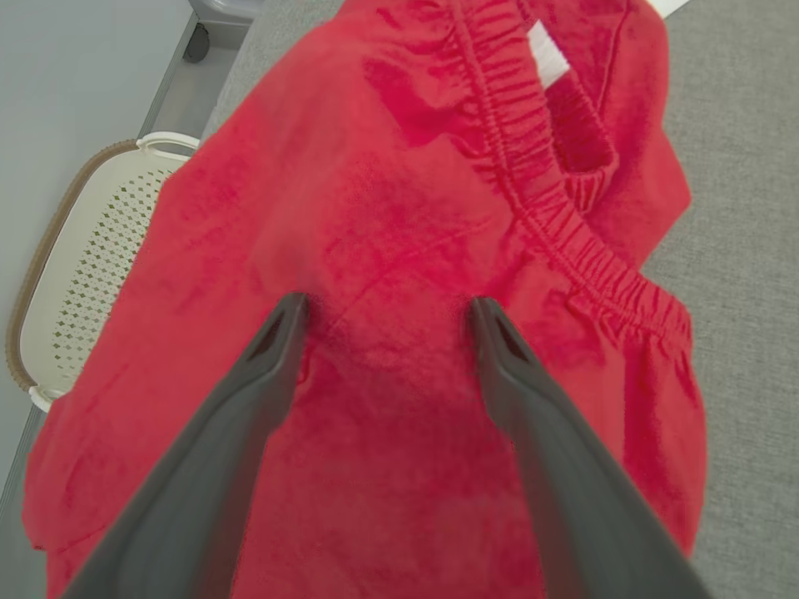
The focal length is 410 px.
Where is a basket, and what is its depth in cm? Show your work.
Position in the image: (94, 235)
Opposite edges: (19, 385), (150, 134)
Size in pixels = √((150 − 19)² + (385 − 134)²) = 283 px
Physical size ≈ 32.1 cm
Depth = focal length × physical size ÷ size in pixels = 410 × 32.1 ÷ 283 = 46.5 cm
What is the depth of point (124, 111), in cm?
54.3
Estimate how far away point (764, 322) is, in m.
0.150
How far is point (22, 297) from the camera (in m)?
0.452
